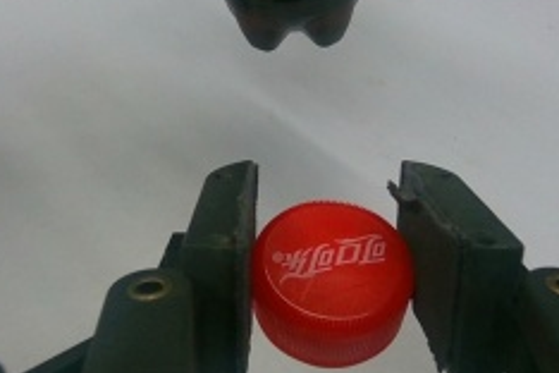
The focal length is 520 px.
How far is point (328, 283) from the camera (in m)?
0.09
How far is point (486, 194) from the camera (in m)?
0.26
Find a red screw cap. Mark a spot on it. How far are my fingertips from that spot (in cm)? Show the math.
Where the fingertips would meet: pixel (322, 204), depth ~ 11.2 cm
Red screw cap: pixel (330, 276), depth ~ 8.7 cm
Forward = object depth - fingertip depth = 8.7 - 11.2 = -2.5 cm
Right of the fingertips ~ 0.0 cm
Down from the fingertips ~ 1.1 cm
Total distance = sqrt(forward**2 + right**2 + down**2) = sqrt((-2.5)**2 + 0.0**2 + 1.1**2) = 2.7 cm
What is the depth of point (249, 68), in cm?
32.5
